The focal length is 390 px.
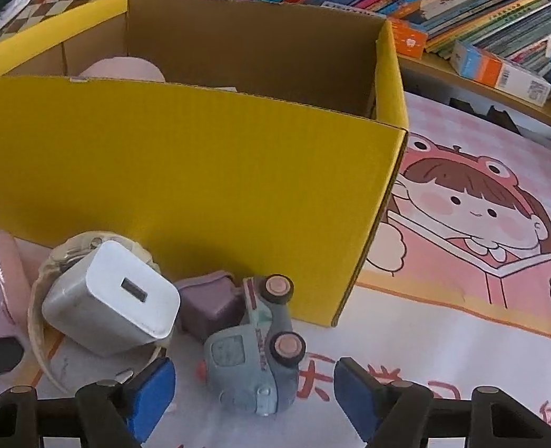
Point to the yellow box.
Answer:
(180, 158)

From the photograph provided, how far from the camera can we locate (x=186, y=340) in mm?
187

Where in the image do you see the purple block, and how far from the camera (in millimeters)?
(207, 308), 167 millimeters

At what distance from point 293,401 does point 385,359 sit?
6.4 centimetres

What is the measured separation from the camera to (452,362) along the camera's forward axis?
196 mm

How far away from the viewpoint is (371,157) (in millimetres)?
133

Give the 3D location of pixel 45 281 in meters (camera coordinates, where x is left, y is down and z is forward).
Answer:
(0.110, 0.025, 0.164)

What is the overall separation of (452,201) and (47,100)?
0.975 feet

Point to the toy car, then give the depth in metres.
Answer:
(257, 361), 0.144 metres

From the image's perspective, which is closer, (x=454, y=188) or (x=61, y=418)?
(x=61, y=418)

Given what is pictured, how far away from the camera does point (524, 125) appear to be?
0.485m

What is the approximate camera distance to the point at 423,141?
0.380 metres

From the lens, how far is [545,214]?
12.78 inches

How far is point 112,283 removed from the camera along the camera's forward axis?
0.141 meters

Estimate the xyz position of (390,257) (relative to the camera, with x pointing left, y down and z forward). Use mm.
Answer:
(-76, 21, 250)

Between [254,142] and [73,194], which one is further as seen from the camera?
[73,194]

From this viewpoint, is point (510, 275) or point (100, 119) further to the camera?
point (510, 275)

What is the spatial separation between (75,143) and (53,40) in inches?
5.78

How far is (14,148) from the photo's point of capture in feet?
0.558

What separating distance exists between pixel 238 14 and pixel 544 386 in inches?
14.09
